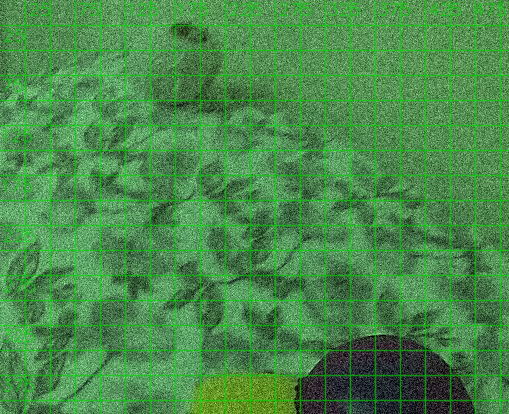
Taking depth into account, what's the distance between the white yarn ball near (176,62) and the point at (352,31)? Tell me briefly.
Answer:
Around 210 millimetres.
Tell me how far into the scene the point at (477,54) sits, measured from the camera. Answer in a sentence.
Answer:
It's roughly 471 millimetres from the lens.
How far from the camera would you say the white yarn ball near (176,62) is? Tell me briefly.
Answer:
Roughly 535 millimetres from the viewpoint.
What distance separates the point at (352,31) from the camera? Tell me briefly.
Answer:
Estimated at 562 millimetres.
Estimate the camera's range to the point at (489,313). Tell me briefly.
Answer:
About 395 millimetres from the camera.
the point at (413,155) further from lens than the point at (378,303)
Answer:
Yes.
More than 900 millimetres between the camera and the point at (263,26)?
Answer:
No.
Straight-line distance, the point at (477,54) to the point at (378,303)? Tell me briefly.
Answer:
Approximately 300 millimetres.
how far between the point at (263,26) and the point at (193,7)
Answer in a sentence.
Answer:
I'd say 144 millimetres.
